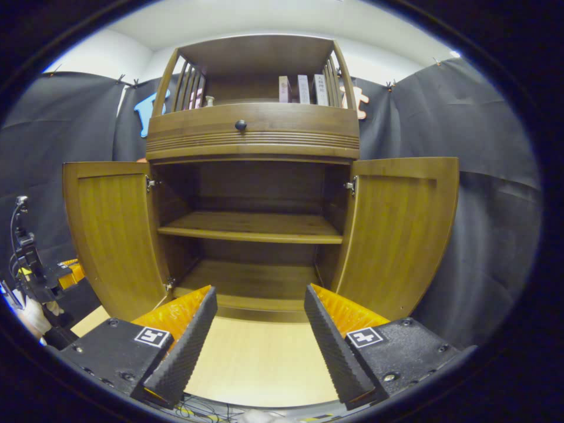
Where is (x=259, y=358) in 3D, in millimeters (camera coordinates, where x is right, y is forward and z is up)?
(-46, 377, -479)

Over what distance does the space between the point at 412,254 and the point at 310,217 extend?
501mm

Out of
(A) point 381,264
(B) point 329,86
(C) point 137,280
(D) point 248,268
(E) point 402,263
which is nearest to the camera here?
(E) point 402,263

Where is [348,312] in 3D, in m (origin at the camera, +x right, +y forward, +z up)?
(0.045, 0.099, -0.073)

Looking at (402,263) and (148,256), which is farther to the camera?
(148,256)

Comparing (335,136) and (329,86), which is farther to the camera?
(329,86)

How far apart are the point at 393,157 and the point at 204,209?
3.748ft

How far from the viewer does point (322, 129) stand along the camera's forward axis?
0.41m

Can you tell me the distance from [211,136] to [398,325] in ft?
1.63

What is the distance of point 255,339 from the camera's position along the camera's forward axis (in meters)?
0.46

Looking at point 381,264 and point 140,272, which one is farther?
point 140,272

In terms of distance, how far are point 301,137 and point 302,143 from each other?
0.02 metres

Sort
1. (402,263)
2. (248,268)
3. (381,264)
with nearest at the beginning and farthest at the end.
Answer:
(402,263) → (381,264) → (248,268)

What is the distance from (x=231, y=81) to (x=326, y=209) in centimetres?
83.5

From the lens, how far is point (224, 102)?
2.362 feet

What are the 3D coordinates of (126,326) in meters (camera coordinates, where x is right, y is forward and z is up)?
(-0.078, 0.052, -0.068)

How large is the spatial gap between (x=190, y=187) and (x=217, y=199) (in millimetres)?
139

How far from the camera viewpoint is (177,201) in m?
0.62

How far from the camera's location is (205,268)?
789 mm

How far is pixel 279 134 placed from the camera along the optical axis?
1.337 ft

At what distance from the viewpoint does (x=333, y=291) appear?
0.51 m

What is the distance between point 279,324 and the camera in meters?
0.55

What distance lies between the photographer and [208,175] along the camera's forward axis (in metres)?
0.80
